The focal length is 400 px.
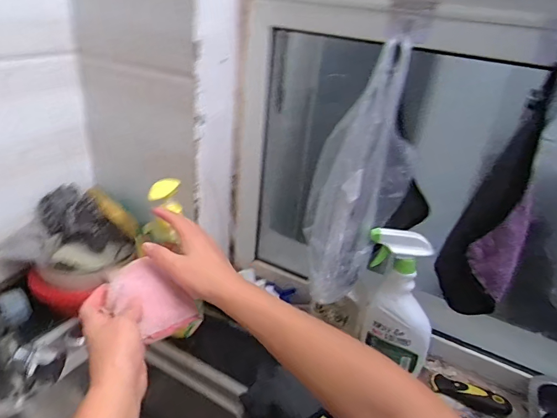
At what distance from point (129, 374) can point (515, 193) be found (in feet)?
1.566

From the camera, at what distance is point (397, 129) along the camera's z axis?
1.754ft

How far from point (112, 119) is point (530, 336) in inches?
33.14

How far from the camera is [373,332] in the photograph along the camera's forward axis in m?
0.629

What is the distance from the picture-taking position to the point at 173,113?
623 millimetres

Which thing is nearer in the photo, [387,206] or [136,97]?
[387,206]

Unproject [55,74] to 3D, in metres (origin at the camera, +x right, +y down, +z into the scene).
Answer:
(-0.355, -0.214, 0.632)

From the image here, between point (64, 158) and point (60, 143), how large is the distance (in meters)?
0.027

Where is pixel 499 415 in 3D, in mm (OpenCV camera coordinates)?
(321, 300, 597)

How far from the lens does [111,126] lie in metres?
0.678

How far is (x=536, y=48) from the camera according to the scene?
1.646 feet

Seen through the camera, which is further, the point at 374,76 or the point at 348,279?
the point at 348,279

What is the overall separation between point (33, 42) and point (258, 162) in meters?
0.388

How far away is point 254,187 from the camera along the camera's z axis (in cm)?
73.9

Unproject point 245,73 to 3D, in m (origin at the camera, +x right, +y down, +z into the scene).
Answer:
(-0.054, -0.219, 0.645)

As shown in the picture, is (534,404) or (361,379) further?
(534,404)

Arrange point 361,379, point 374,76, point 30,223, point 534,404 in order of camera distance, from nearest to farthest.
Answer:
point 361,379 → point 374,76 → point 534,404 → point 30,223

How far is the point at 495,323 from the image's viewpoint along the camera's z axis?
0.775 m

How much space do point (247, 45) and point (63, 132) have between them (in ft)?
1.129

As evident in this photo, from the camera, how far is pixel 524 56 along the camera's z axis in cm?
54.9

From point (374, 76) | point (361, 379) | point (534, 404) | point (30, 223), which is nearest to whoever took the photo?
point (361, 379)

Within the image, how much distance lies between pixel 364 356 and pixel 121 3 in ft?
1.867

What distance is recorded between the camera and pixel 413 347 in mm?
606
